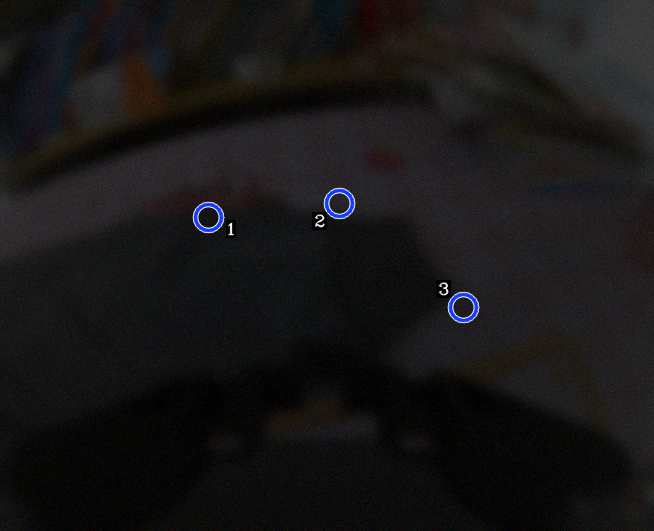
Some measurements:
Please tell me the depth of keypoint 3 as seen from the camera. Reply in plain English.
Roughly 18.6cm from the viewpoint.
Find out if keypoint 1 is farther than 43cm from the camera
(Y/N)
N
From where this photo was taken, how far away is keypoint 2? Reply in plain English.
It's roughly 25.0cm from the lens.
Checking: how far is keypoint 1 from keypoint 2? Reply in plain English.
Estimated: 10.1cm.
